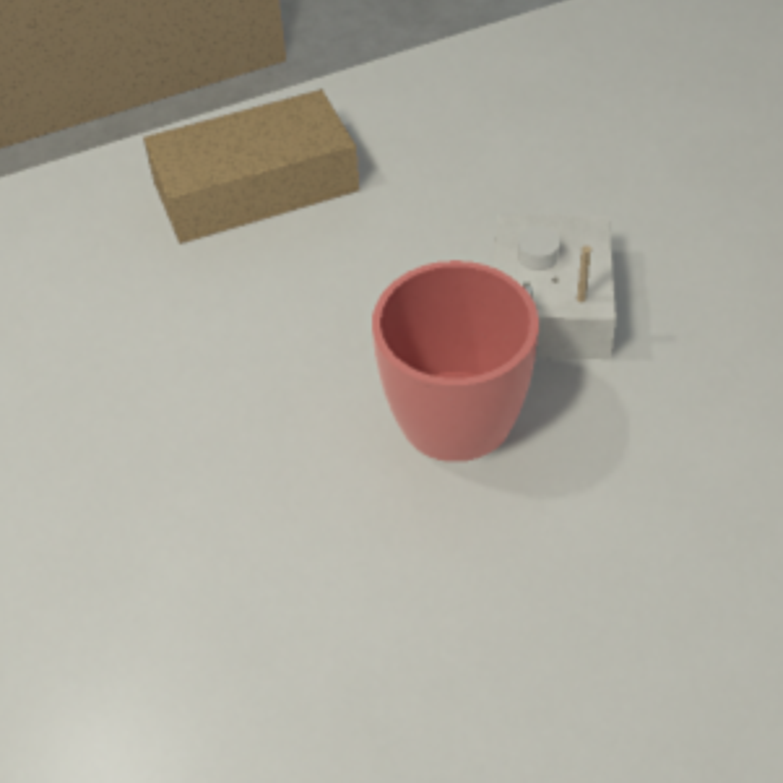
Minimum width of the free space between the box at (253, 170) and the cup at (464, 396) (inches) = 6.6
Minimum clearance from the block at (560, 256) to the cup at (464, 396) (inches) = 0.4
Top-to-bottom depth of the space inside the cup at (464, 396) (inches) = 3.3
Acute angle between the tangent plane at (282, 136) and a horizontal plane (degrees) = 0
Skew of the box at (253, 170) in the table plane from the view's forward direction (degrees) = 71
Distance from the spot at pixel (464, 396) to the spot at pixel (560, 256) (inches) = 6.4
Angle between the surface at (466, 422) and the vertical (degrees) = 6
